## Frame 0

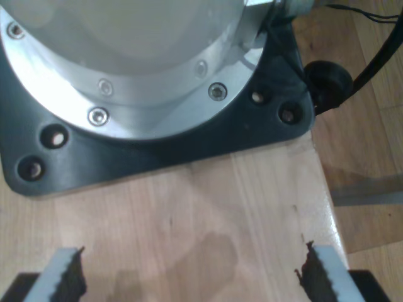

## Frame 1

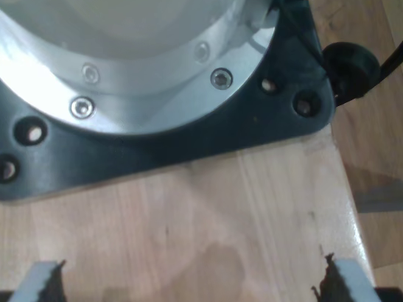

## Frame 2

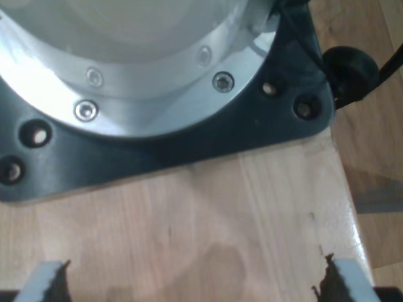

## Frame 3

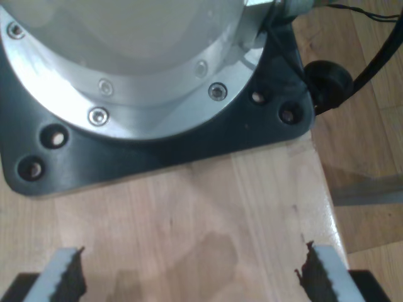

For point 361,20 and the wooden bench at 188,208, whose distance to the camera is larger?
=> Point 361,20.
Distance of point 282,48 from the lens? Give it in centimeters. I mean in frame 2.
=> 17.3cm.
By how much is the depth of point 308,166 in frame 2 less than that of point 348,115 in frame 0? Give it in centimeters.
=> 84.6cm.
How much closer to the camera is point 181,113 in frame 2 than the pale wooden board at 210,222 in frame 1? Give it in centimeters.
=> 2.6cm.
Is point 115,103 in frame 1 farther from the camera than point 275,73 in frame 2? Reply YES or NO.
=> NO.
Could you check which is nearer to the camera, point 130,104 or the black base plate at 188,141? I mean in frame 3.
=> Point 130,104.
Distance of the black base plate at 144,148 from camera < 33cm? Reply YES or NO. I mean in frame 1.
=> YES.
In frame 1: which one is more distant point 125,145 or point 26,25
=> Point 125,145.
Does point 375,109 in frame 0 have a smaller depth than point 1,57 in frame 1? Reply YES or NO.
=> NO.
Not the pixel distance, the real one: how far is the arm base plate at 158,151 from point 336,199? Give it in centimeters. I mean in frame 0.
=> 91.6cm.
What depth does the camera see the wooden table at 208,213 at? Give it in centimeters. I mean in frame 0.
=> 18.6cm.
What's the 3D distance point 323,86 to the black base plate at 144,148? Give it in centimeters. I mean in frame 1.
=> 8.4cm.
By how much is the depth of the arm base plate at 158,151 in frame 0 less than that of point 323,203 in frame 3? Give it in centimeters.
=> 2.5cm.
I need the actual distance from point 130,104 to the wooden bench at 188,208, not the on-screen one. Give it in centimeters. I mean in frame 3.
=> 7.0cm.
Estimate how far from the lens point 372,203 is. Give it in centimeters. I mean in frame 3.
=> 90.1cm.
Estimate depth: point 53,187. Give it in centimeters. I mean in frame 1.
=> 17.9cm.
